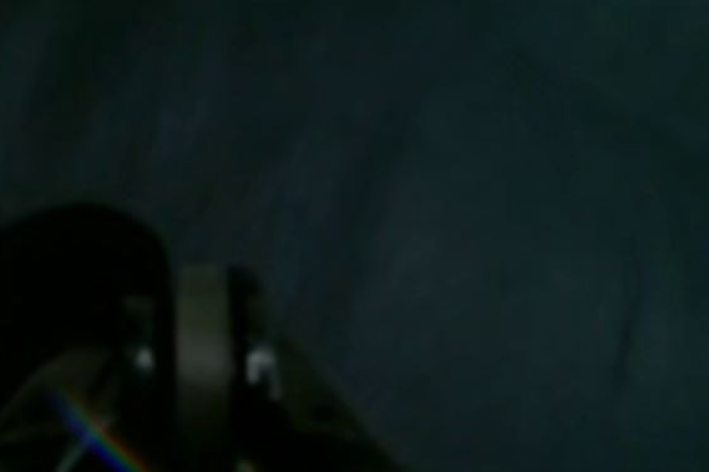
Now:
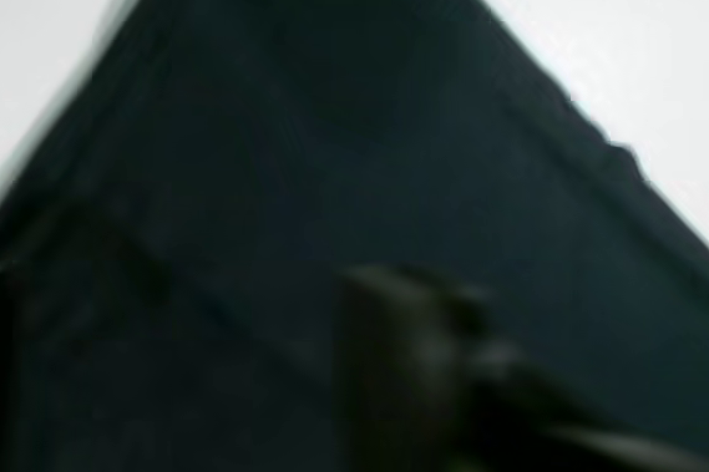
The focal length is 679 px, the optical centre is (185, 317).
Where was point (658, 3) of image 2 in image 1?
out of view
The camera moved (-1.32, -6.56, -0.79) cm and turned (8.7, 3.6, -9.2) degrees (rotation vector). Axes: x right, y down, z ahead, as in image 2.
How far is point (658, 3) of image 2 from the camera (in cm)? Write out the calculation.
In image 1: out of view, so can't triangulate
Estimated depth ≈ 38.3 cm
